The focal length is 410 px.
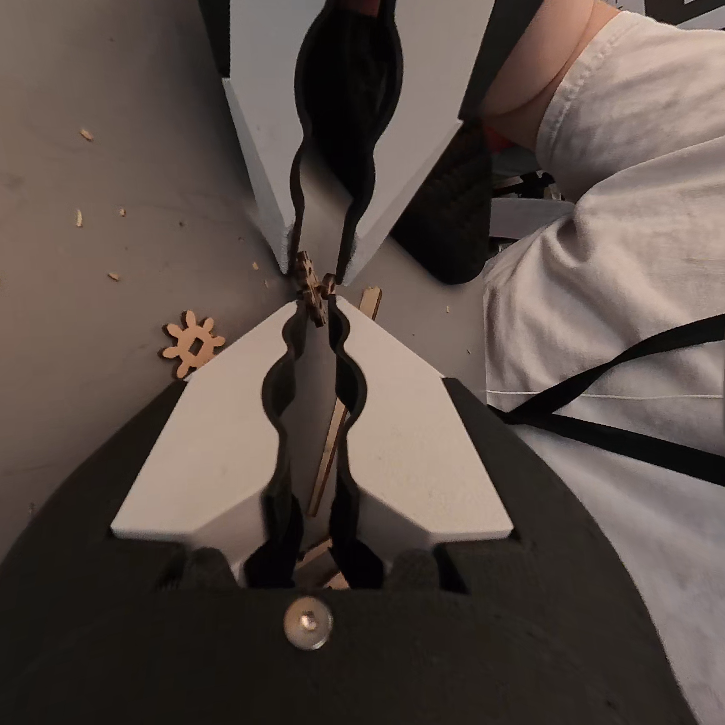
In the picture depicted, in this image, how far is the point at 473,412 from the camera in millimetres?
90

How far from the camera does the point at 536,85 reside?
0.32m

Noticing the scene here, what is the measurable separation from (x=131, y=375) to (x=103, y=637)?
0.07 meters

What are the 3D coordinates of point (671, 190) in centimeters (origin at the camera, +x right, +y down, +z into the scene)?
(20.3, -11.6, 28.8)

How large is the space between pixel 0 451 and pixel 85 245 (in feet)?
0.17

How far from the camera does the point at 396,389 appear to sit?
0.09 meters

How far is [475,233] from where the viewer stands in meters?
0.27

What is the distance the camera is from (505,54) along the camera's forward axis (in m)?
0.11

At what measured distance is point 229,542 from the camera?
0.224ft

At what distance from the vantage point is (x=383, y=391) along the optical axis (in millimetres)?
93

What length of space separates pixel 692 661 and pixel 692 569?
0.156 feet

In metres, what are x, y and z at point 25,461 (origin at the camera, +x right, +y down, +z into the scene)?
(-0.076, 0.022, 0.086)

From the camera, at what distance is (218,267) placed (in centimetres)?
12.8

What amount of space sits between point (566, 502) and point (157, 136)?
135 mm

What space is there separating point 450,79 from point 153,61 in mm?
86

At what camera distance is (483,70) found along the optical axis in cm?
10.9

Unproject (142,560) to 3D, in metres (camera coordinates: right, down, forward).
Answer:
(-0.033, 0.029, 0.060)
